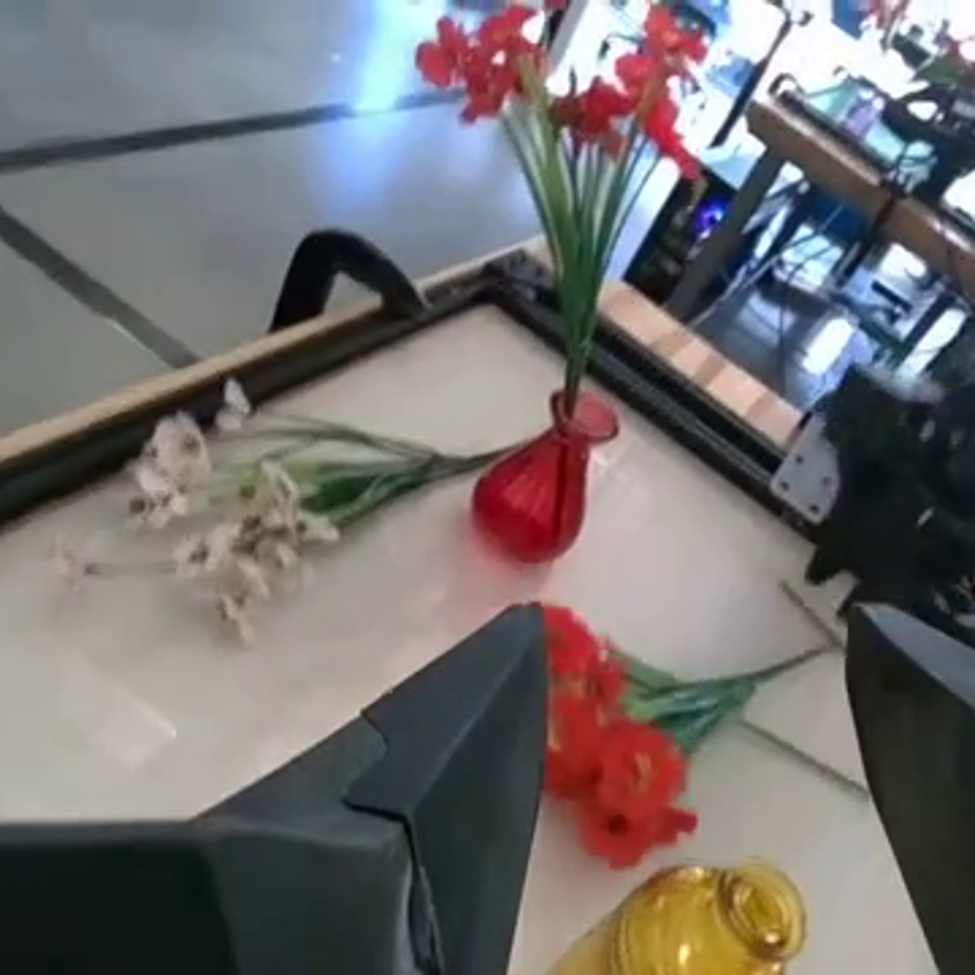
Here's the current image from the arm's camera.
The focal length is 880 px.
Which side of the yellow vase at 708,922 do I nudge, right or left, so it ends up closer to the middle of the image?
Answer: right
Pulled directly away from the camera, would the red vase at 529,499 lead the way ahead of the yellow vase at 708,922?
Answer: yes
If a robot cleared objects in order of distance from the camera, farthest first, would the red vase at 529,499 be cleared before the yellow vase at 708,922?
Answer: yes
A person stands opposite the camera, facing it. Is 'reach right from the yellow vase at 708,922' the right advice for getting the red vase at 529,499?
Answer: yes
